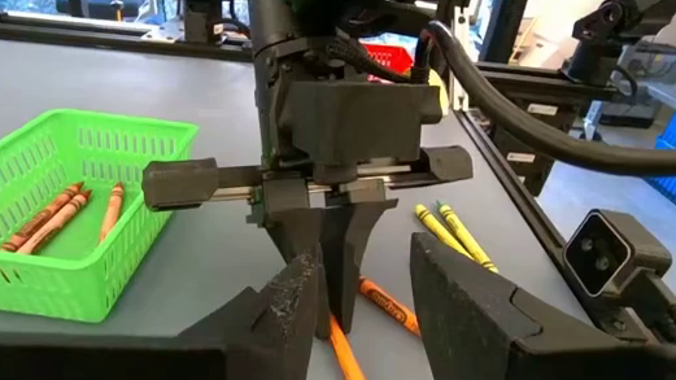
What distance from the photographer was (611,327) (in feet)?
0.853

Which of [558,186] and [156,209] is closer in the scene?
[156,209]

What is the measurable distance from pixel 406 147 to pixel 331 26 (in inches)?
2.93

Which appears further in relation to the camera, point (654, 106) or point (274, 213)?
point (654, 106)

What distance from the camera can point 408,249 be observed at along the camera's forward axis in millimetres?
310

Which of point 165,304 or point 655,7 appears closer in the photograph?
point 165,304

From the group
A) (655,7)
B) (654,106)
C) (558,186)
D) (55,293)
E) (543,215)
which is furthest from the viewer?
(654,106)

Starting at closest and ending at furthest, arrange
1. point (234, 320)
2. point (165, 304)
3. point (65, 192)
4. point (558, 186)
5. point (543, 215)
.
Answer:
point (234, 320) < point (165, 304) < point (65, 192) < point (543, 215) < point (558, 186)

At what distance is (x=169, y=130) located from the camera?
29.7 centimetres

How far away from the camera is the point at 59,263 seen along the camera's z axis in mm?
178

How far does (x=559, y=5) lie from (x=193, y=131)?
3071 millimetres

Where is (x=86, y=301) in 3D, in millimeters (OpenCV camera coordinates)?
(-124, 55, 201)

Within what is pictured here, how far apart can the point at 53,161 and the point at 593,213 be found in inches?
14.57

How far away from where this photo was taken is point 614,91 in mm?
662

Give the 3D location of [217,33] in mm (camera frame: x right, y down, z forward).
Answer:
(-181, -235, 611)

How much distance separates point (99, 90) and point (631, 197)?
2.371 metres

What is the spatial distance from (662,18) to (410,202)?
47.2cm

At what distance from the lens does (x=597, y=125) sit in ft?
9.136

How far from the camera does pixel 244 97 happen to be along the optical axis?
50.3cm

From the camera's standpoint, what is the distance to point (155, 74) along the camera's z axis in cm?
52.7

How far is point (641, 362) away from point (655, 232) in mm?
2294

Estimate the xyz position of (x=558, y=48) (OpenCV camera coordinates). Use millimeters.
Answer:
(1474, -950, 2852)

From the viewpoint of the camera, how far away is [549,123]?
674 millimetres
